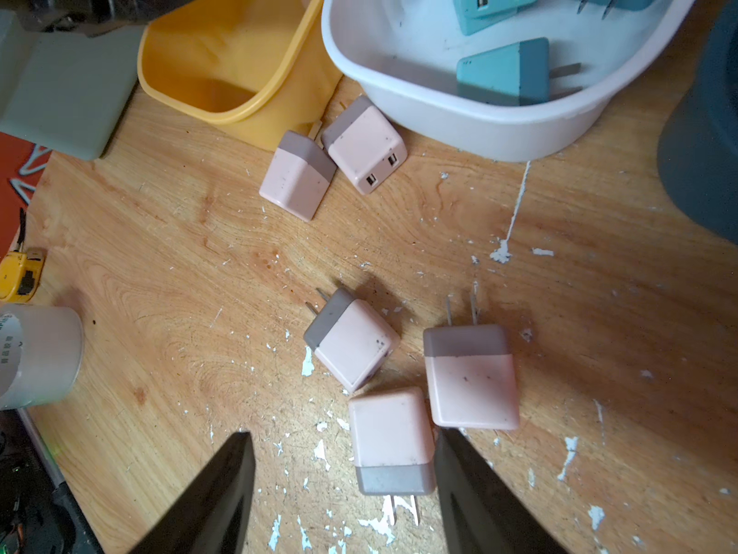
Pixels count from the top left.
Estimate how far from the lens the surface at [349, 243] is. Roughly 221 mm from the viewpoint.
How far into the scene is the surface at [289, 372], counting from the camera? It's roughly 221 mm from the lens.
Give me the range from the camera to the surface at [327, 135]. It's 208 mm away.
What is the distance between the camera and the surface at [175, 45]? Estimated at 254 mm.
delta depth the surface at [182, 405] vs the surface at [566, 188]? The gap is 66 mm.
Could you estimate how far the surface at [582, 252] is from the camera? Looks like 175 mm.
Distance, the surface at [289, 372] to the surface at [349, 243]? About 96 mm, straight-line.
